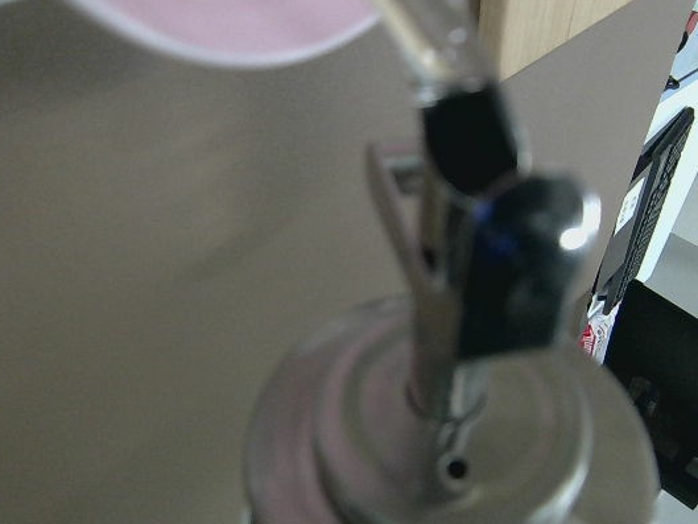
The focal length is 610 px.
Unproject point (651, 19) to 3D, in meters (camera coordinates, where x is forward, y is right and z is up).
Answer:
(0.452, 0.229, 0.184)

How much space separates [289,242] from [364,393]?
6.64 inches

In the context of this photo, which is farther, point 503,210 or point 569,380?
point 569,380

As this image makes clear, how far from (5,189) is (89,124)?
3.2 cm

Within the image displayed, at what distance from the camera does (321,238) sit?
311 millimetres

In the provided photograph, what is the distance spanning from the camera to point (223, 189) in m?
0.248

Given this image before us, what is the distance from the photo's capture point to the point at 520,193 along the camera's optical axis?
0.310ft

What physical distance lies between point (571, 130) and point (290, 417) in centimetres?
39.2

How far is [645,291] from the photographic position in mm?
756

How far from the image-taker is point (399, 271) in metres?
0.385

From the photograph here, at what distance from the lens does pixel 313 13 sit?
8.4 centimetres

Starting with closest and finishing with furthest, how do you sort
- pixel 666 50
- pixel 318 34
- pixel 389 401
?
pixel 318 34 → pixel 389 401 → pixel 666 50

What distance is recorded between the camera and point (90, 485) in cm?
28.8

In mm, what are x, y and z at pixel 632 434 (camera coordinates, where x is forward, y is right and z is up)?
(140, 65, -40)

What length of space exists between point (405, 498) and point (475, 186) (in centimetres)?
6.2

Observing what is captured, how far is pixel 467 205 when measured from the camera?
3.78 inches

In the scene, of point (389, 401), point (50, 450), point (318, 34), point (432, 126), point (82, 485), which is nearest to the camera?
point (318, 34)

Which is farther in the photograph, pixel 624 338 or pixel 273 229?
pixel 624 338

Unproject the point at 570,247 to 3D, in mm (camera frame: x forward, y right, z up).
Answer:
(98, 36, 2)

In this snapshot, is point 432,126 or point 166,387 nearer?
point 432,126

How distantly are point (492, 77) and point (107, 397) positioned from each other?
9.49 inches

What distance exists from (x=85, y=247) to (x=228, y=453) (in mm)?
185

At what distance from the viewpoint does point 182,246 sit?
250mm
